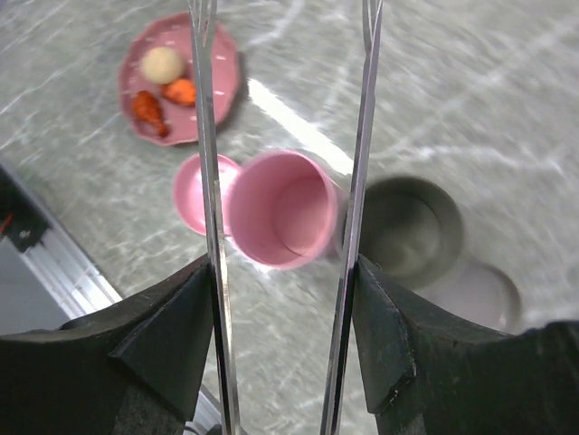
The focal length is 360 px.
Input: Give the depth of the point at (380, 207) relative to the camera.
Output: 44.3 cm
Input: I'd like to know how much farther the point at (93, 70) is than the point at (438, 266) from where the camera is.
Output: 16.5 cm
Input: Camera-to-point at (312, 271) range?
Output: 46.7 cm
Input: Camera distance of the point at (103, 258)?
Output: 55.0 cm
